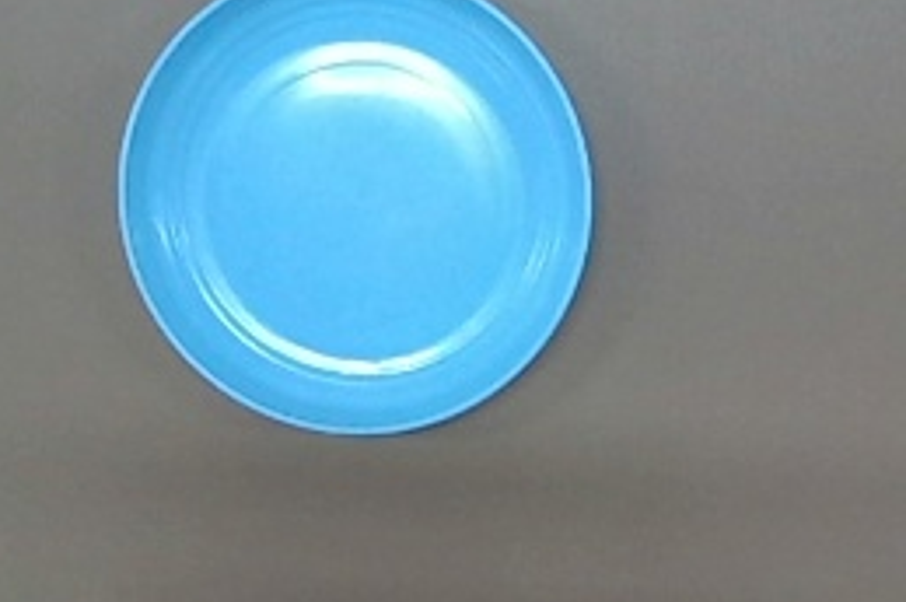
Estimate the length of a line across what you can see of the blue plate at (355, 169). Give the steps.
Physical size ≈ 19.7 cm
Edges: (120, 196), (589, 196)
Size in pixels = 589 − 120 = 469 px
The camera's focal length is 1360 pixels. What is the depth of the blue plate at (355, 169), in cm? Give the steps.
Distance = focal length × physical size / size in pixels = 1360 × 19.7 / 469 = 57.1 cm
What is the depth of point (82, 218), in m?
0.593
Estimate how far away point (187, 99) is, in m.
0.570
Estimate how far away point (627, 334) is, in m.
0.602
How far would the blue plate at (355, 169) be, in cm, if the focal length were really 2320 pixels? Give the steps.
Distance = focal length × physical size / size in pixels = 2320 × 19.7 / 469 = 97.4 cm
